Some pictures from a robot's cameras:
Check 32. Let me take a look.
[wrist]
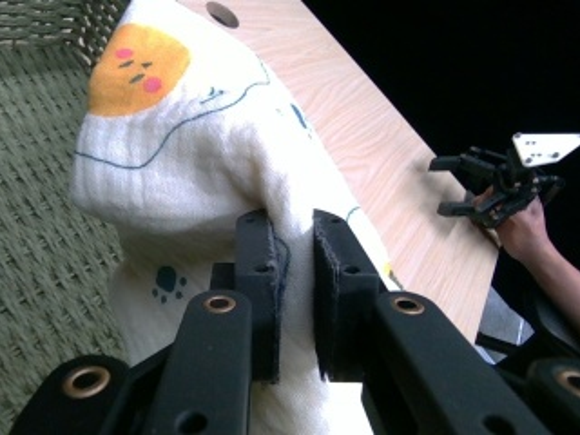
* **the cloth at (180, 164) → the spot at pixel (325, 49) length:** 61.4 centimeters
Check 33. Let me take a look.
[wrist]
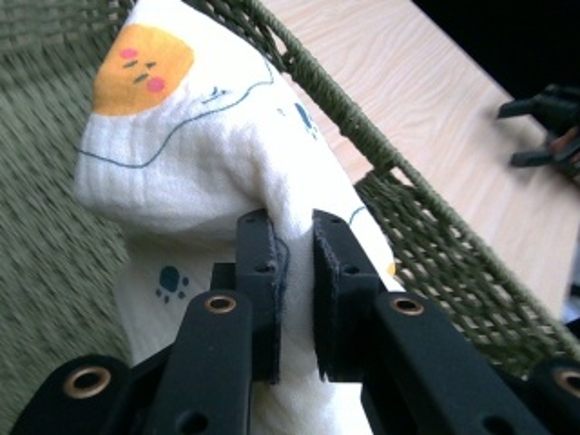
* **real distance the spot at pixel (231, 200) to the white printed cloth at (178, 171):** 1.6 centimeters
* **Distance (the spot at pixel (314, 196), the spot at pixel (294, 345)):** 3.6 centimeters
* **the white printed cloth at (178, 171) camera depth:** 10.5 centimeters
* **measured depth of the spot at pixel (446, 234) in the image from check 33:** 22.5 centimeters
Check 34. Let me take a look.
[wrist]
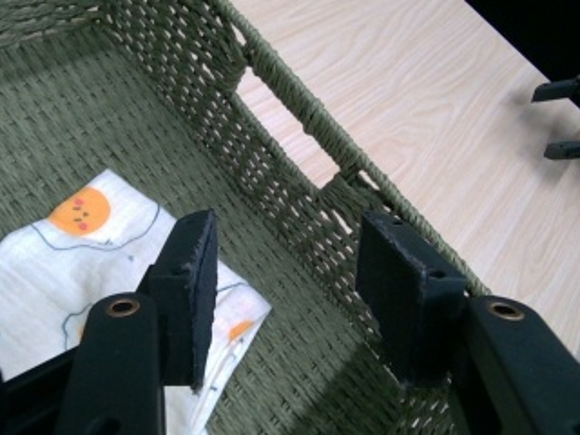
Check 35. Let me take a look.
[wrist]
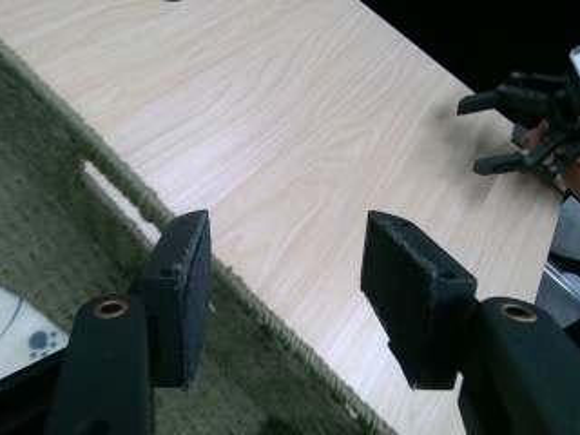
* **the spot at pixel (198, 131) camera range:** 34.8 centimeters
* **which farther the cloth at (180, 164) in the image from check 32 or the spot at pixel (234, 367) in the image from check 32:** the cloth at (180, 164) in the image from check 32
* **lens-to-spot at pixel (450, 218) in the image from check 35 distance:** 42.5 centimeters
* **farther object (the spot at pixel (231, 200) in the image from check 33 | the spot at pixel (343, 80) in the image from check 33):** the spot at pixel (343, 80) in the image from check 33
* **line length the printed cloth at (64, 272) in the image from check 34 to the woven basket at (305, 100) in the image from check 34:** 16.5 centimeters
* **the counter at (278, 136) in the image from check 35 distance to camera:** 38.5 centimeters
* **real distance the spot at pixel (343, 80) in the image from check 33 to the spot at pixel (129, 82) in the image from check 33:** 37.5 centimeters
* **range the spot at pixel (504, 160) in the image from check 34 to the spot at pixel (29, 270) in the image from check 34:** 47.1 centimeters
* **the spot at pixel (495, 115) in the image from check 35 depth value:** 56.2 centimeters
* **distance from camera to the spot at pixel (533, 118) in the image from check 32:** 108.1 centimeters
